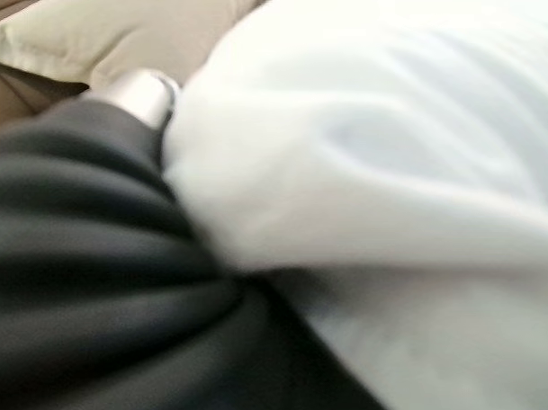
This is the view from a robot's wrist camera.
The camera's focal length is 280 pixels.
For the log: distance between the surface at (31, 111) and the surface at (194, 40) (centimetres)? 33.1
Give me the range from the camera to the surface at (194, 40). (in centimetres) 49.9
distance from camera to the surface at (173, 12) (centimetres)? 48.1
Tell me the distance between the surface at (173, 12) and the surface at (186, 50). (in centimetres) 7.3
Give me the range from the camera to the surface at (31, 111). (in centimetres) 50.5
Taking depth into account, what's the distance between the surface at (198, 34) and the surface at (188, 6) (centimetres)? 5.4
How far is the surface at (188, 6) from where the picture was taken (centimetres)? 50.2
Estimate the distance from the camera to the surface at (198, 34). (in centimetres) 50.5
